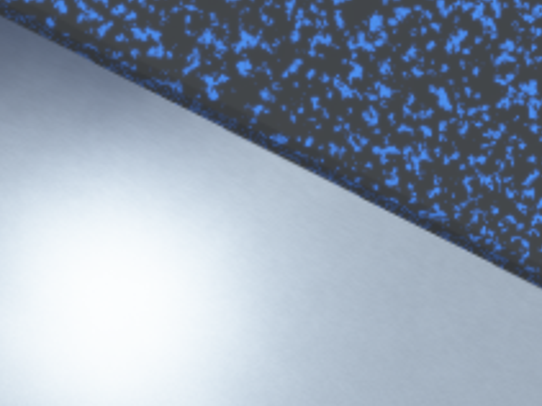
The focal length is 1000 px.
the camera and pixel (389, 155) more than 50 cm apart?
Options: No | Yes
No
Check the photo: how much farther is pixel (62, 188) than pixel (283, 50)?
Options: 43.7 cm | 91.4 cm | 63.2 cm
91.4 cm
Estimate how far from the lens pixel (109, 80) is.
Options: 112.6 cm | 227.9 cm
112.6 cm
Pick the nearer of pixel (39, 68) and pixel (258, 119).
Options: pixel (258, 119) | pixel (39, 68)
pixel (258, 119)
